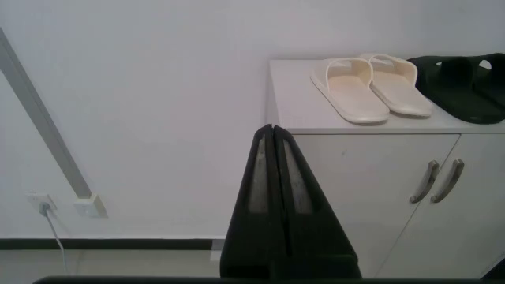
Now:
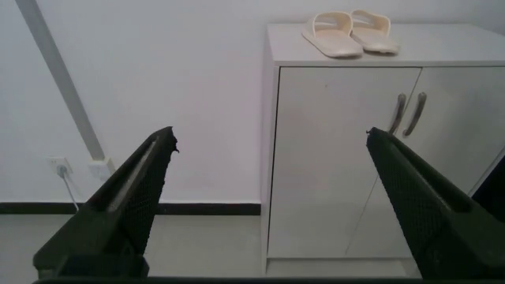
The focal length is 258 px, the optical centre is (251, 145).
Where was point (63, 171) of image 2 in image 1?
[46, 208]
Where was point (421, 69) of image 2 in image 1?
[460, 135]
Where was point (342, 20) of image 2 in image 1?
[360, 66]
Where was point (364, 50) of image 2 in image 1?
[391, 111]
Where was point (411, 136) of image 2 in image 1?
[441, 202]
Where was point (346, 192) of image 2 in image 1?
[360, 255]
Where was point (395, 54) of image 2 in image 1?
[428, 116]
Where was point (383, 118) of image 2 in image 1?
[409, 185]
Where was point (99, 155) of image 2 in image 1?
[85, 193]
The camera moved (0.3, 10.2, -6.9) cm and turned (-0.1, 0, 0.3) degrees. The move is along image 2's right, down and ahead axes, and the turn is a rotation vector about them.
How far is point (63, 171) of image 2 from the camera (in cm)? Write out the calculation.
In image 1: (46, 208)
Lens distortion: small
Corrected for the turn = (46, 208) rotated by (0.1, 0, -0.3) degrees = (46, 209)
Parallax in y = 209 - 171 = 38 px
Pixels from centre = 209 - 145 = 64 px
Depth = (focal length × move down - pixels from centre × move ahead) / parallax = (258 × 10.2 - 64 × (-6.9)) / 38 = (2631.6 - (-441.6)) / 38 = 3073.2 / 38 = 80.9 cm
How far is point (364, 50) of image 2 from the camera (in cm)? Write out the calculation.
In image 1: (391, 111)
Lens distortion: small
Corrected for the turn = (391, 111) rotated by (0.1, 0, -0.3) degrees = (391, 110)
Parallax in y = 110 - 50 = 60 px
Pixels from centre = 110 - 145 = -35 px
Depth = (focal length × move down - pixels from centre × move ahead) / parallax = (258 × 10.2 - (-35) × (-6.9)) / 60 = (2631.6 - 241.5) / 60 = 2390.1 / 60 = 39.8 cm
